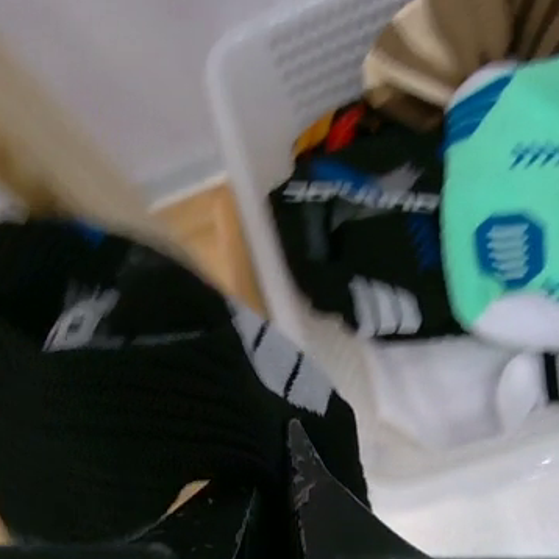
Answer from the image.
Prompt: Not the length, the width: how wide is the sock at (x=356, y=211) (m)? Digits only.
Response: 0.101

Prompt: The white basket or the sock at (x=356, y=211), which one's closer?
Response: sock

